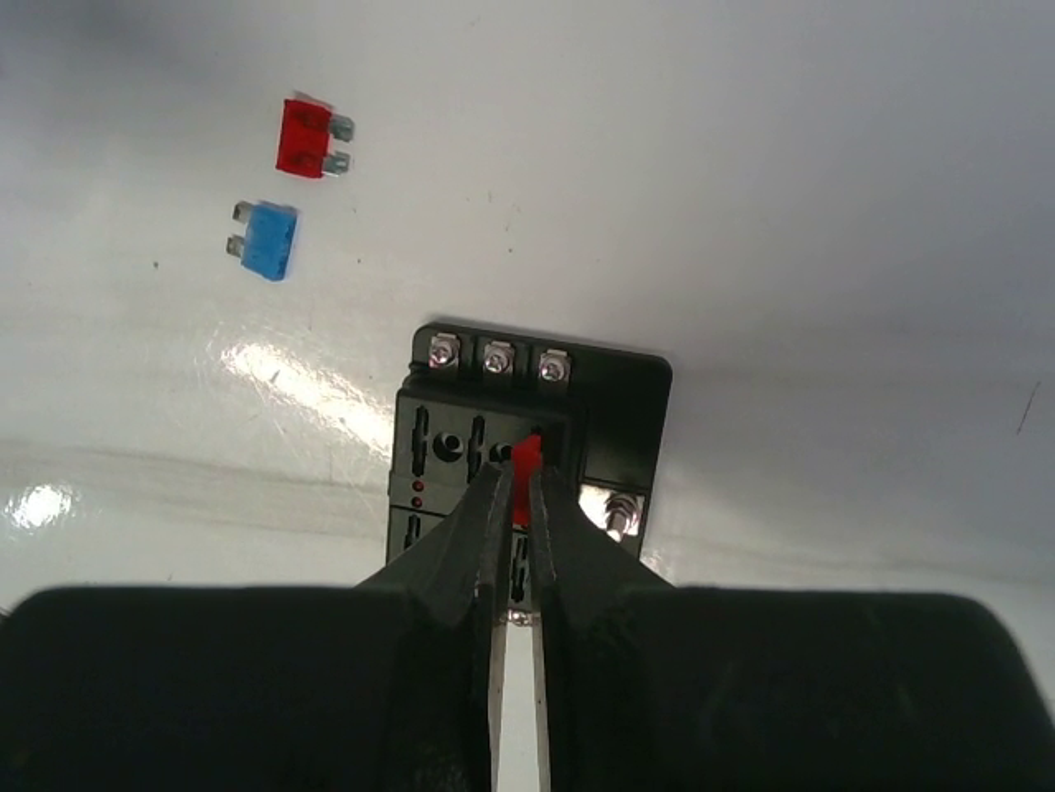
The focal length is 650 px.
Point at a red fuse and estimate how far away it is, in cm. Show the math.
Location: (309, 124)
Endpoints: (310, 178), (320, 106)
Size in the image = √((320 - 310)² + (178 - 106)²) = 73 px
Physical size ≈ 1.9 cm
Distance = focal length · physical size / size in the image = 650 · 1.9 / 73 = 16.9 cm
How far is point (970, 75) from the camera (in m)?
0.140
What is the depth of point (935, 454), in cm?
16.1
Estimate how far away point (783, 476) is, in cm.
17.1
